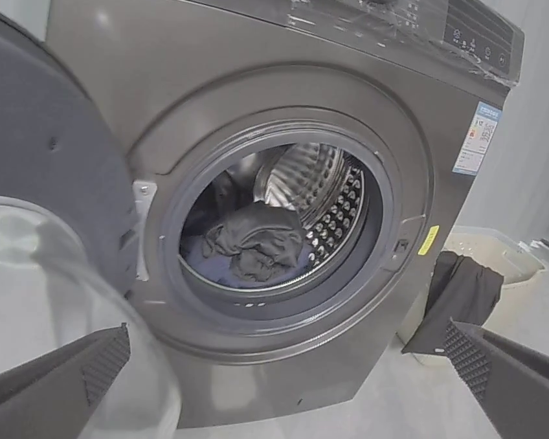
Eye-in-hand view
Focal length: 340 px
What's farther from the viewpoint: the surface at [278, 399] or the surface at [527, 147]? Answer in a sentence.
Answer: Of the surface at [278, 399] and the surface at [527, 147], the more remote from the camera is the surface at [527, 147].
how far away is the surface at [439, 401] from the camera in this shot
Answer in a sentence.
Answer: The surface at [439, 401] has a depth from the camera of 819mm.
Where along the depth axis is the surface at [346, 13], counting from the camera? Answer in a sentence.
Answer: Along the camera's viewing axis, the surface at [346, 13] is 290mm out.
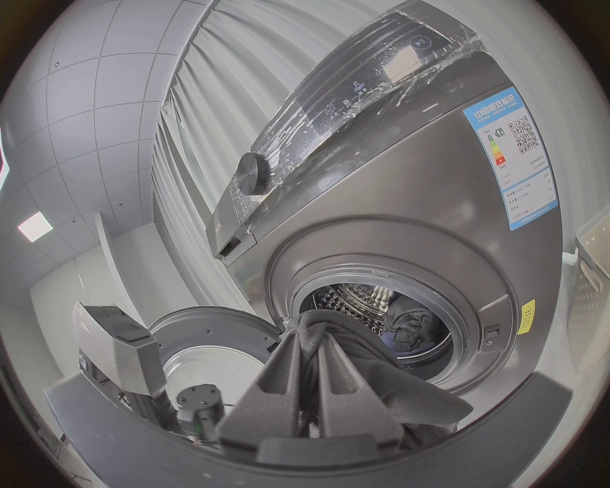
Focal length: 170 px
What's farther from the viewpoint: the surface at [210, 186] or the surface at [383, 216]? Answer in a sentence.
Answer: Of the surface at [210, 186] and the surface at [383, 216], the more remote from the camera is the surface at [210, 186].
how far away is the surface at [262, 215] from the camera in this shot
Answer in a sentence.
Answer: The surface at [262, 215] has a depth from the camera of 242mm.
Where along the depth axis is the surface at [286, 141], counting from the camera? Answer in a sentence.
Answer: Along the camera's viewing axis, the surface at [286, 141] is 172mm out.
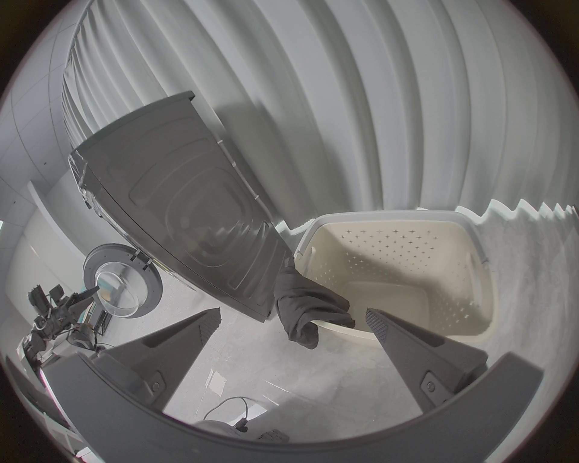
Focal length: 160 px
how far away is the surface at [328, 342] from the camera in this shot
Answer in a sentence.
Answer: The surface at [328, 342] has a depth from the camera of 476mm.
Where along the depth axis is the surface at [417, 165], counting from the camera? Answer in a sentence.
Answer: Along the camera's viewing axis, the surface at [417, 165] is 458mm out.
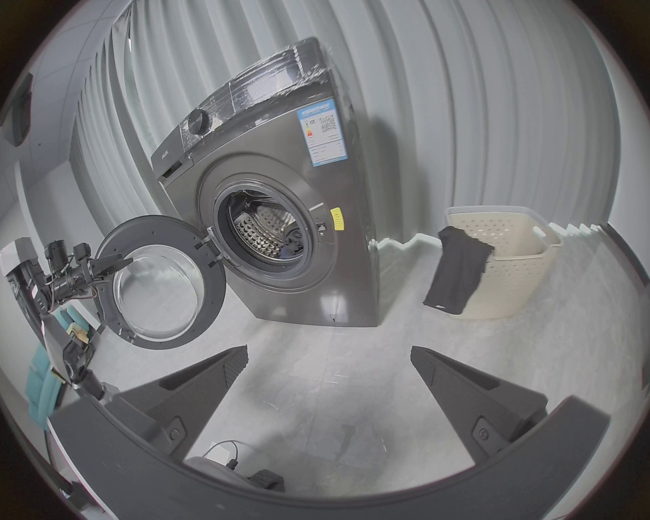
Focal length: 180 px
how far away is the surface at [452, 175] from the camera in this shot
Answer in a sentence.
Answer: The surface at [452, 175] has a depth from the camera of 712mm.
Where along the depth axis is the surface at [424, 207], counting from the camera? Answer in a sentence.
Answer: Along the camera's viewing axis, the surface at [424, 207] is 903mm out.
